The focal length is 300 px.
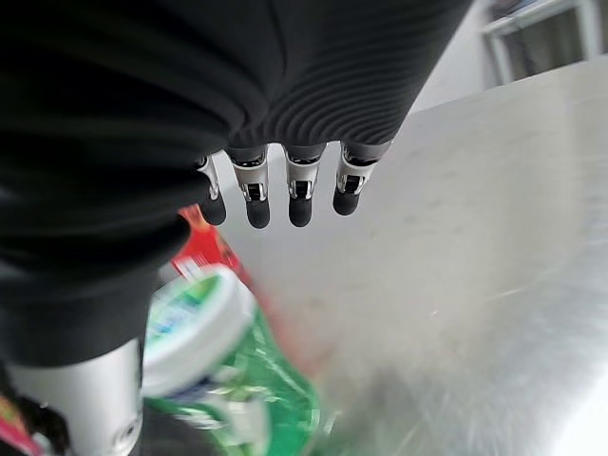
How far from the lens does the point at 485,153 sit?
0.294m

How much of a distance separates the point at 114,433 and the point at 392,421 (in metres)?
0.117

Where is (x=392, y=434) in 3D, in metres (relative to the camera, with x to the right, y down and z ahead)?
(0.047, 0.087, 0.136)

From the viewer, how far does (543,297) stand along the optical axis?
153mm

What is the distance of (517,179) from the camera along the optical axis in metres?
0.239

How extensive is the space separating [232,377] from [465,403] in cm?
10.2

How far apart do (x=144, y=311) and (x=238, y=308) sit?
0.183 ft

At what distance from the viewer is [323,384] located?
17.5cm

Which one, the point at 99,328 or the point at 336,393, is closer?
the point at 99,328

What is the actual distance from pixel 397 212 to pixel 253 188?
18.3cm

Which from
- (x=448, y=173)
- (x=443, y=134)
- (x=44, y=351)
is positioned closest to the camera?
(x=44, y=351)

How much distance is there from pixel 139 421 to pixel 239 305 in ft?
0.165

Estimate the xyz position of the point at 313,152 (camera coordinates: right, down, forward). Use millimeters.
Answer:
(9, -33, 110)

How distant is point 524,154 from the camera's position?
260 mm

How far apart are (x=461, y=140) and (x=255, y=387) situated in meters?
0.351

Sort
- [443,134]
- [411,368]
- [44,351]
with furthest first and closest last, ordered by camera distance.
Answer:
[443,134]
[411,368]
[44,351]

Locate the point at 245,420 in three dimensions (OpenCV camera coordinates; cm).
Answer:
(-1.8, 7.4, 12.6)

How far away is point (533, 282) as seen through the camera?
0.532ft

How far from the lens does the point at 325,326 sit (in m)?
0.212

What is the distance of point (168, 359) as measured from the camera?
117 millimetres

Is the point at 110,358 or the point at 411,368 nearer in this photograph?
the point at 110,358

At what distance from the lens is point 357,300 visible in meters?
0.217

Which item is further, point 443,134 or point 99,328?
point 443,134
